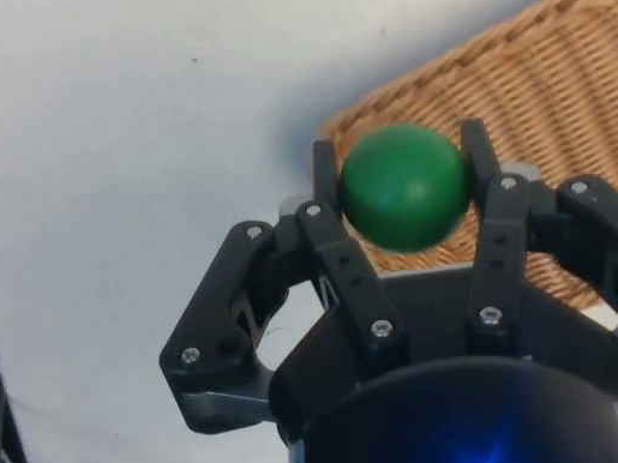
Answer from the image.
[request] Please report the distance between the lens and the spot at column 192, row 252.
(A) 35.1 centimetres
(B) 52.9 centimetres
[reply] B
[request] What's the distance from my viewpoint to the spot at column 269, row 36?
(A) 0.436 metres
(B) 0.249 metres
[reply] A
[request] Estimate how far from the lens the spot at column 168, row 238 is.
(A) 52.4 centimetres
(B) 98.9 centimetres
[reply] A
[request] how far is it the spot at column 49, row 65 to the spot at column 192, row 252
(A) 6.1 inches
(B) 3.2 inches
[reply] A
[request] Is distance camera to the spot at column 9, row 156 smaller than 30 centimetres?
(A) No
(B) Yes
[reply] A
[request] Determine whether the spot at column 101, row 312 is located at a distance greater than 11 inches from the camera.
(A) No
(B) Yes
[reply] B
